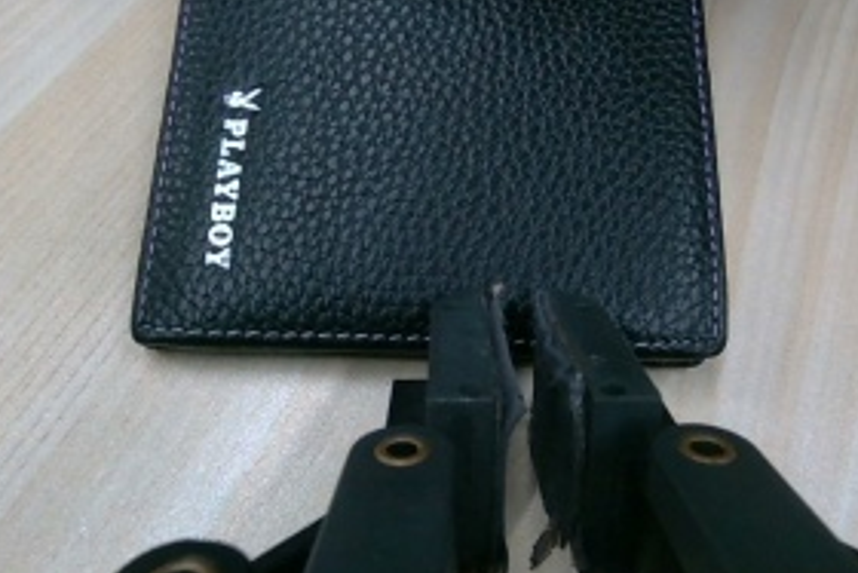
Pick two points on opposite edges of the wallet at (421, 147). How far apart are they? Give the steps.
Physical size ≈ 9.8 cm
Opposite edges: (160, 147), (712, 147)
Size in the image = 712 - 160 = 552 px
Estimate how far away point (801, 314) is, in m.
0.124
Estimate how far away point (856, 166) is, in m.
0.140
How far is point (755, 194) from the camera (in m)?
0.136
